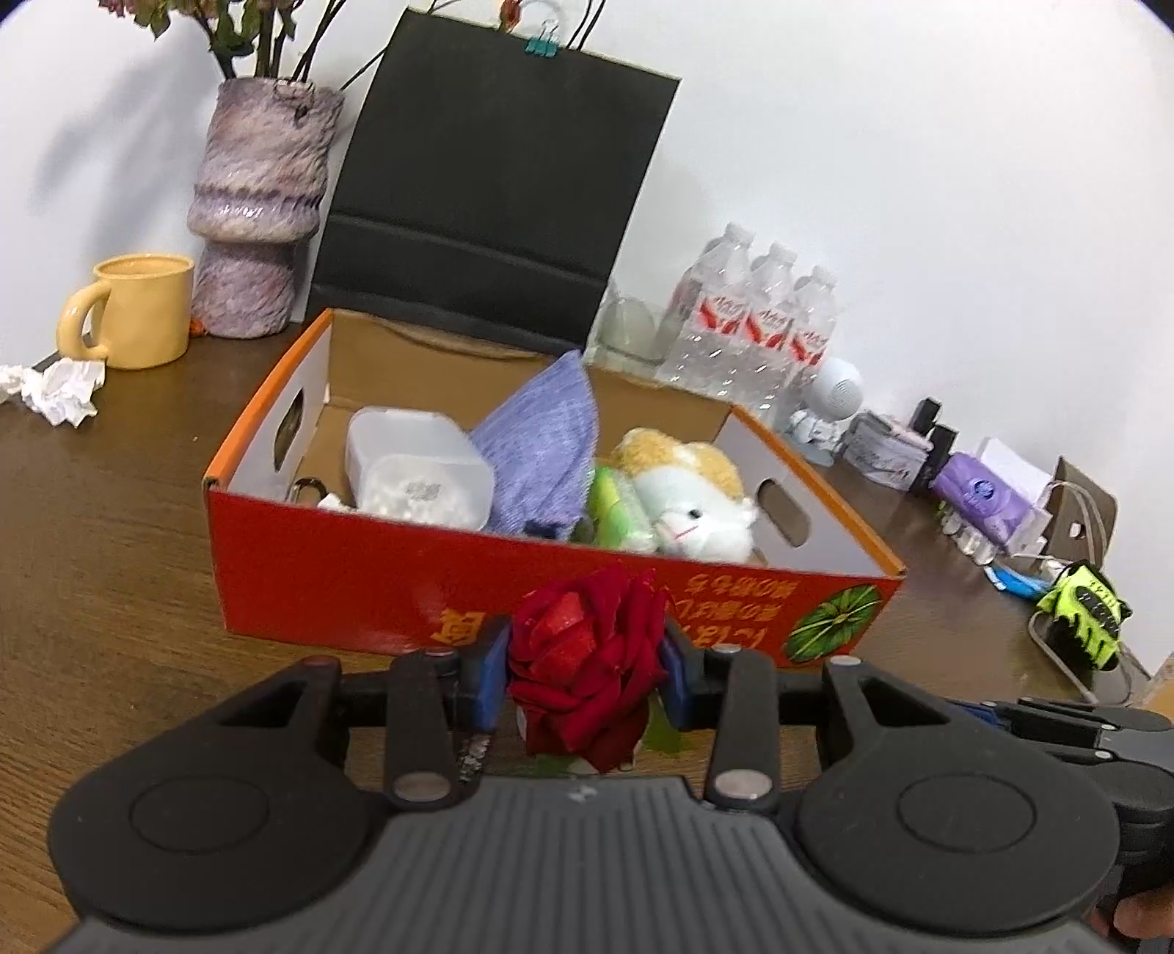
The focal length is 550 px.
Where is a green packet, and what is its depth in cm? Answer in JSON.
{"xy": [621, 525], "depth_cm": 25.6}
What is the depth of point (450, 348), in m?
0.365
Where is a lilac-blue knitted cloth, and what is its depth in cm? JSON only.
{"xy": [536, 442], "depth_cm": 27.5}
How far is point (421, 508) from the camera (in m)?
0.242
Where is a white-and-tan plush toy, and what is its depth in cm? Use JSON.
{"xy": [695, 501], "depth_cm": 29.6}
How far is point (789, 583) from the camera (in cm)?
23.1
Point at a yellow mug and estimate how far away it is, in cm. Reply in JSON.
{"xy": [140, 296], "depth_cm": 29.2}
